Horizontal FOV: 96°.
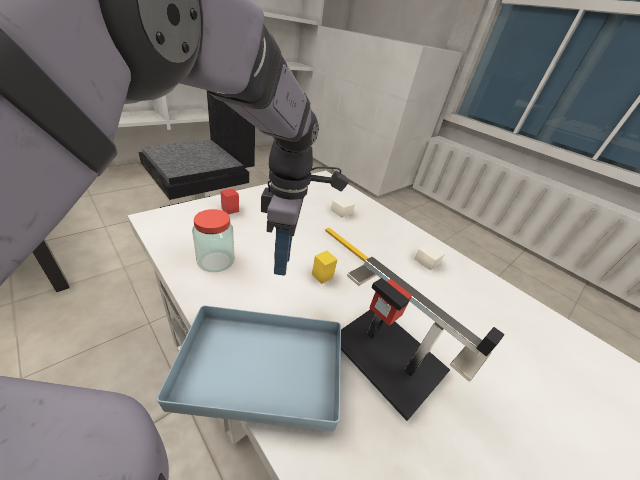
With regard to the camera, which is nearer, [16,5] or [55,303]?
[16,5]

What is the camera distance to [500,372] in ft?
2.382

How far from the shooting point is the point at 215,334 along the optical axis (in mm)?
689

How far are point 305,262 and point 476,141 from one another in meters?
2.750

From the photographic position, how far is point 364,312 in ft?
2.674

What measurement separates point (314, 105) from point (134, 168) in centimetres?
198.1

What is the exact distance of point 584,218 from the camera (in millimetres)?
2204

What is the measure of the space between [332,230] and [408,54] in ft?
6.536

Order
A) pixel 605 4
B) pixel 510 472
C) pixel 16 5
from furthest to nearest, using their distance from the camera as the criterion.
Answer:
1. pixel 605 4
2. pixel 510 472
3. pixel 16 5

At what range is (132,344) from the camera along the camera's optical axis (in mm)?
1420

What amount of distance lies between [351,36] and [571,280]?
284.9 centimetres

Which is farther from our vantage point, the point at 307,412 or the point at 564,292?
the point at 564,292

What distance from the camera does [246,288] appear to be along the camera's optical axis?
0.821m

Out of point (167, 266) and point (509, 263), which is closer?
point (167, 266)

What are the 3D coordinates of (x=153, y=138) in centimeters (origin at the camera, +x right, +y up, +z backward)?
(-166.1, 101.2, -287.0)

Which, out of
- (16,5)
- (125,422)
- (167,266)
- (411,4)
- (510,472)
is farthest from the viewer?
(411,4)

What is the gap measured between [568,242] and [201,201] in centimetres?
275.2

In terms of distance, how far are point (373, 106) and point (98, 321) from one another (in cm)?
263.0

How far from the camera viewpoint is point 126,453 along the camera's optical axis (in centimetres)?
21.6

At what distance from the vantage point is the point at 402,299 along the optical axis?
16.83 inches

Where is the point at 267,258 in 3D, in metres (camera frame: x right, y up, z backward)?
(-0.170, -0.060, -0.934)

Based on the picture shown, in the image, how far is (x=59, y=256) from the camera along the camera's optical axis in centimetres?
179.2

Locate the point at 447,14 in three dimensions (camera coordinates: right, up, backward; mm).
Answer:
(1216, 2150, -2743)
